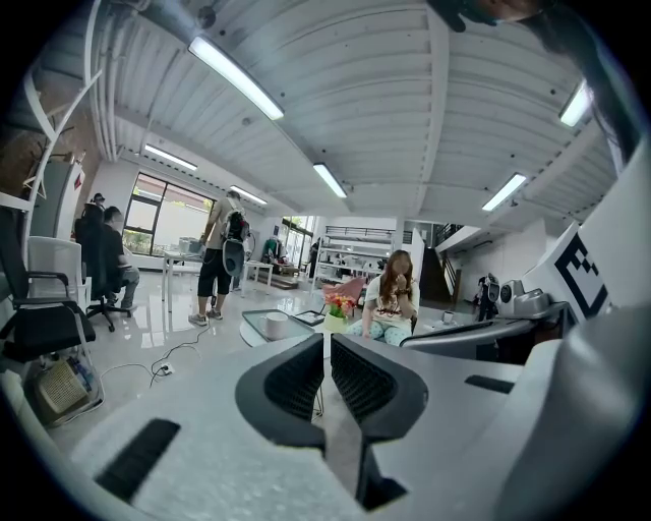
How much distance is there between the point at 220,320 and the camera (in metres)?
1.783

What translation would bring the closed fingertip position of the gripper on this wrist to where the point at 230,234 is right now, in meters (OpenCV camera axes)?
(-1.132, -0.345, 1.525)

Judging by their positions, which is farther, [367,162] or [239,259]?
[367,162]

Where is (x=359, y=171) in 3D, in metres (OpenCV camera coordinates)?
(0.659, -1.719, 2.736)

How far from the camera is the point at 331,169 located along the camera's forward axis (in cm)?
282.8

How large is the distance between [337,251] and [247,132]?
325.3 centimetres

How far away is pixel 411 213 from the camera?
3780mm

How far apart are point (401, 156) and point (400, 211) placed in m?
2.055

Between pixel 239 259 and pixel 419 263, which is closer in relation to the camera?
pixel 239 259

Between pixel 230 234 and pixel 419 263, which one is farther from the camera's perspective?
pixel 419 263

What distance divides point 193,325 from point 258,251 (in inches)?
169.84

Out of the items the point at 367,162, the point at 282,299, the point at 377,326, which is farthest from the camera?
the point at 282,299

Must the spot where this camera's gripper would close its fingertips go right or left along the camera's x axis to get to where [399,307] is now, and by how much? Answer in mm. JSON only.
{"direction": "right", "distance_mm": 597}

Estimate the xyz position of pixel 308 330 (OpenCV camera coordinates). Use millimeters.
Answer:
(-80, 334, 683)

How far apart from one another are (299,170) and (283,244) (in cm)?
333.6

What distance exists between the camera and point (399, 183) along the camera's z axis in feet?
8.725

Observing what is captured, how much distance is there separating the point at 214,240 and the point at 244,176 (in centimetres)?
245.1

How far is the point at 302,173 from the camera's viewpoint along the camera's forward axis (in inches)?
121.93

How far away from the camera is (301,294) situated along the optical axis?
4.184m

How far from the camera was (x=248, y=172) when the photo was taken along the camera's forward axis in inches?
125.58

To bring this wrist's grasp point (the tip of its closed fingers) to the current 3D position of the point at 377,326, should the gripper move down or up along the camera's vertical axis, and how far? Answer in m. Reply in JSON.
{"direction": "down", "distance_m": 0.517}

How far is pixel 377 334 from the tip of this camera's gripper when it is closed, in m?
1.290

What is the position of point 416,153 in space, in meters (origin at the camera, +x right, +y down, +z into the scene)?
(1.398, -1.640, 1.893)

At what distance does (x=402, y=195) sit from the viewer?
330.0 cm

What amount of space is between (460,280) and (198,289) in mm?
7232

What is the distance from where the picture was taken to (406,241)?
5.722 meters

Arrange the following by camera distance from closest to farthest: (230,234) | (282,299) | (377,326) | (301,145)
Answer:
(377,326) < (230,234) < (301,145) < (282,299)
